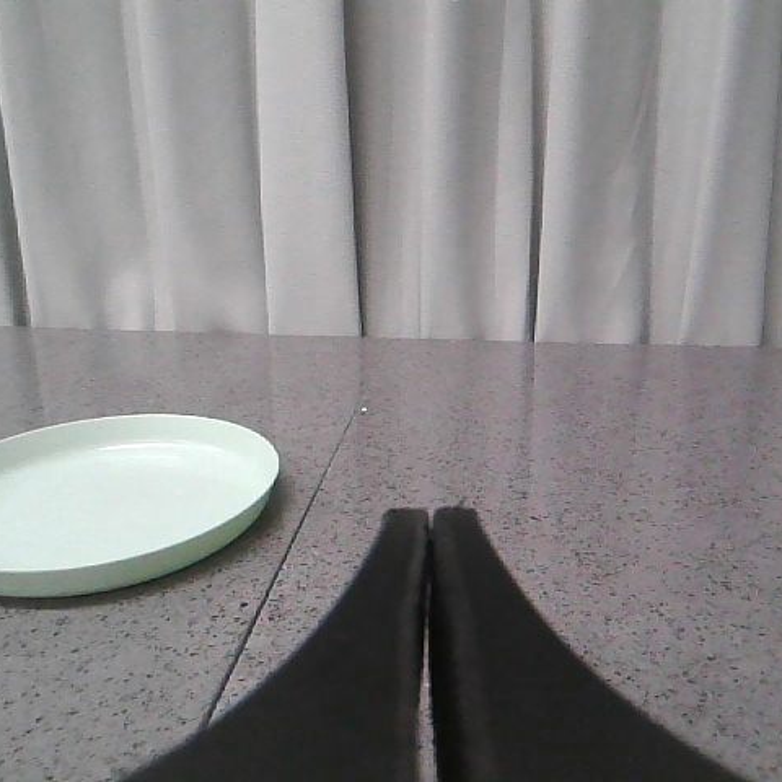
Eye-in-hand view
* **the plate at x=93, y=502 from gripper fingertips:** 15 inches.
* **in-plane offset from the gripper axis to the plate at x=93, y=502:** 7 inches left / 6 inches down.
